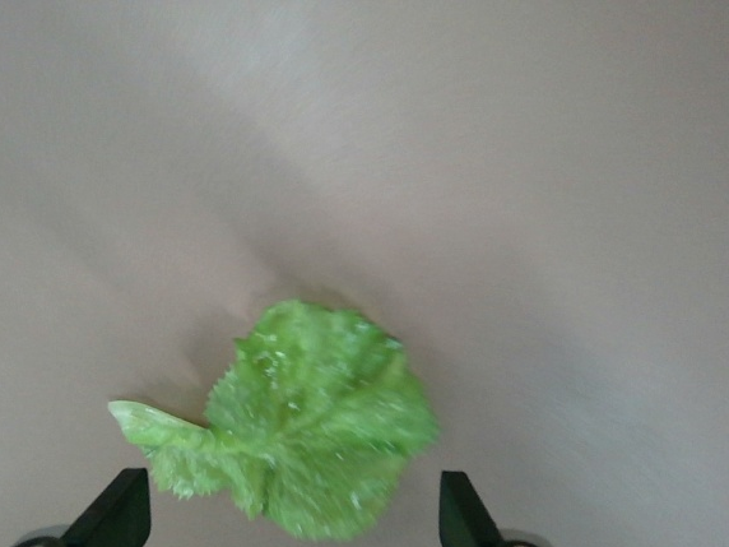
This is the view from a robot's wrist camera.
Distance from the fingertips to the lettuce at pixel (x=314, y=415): 95 millimetres.
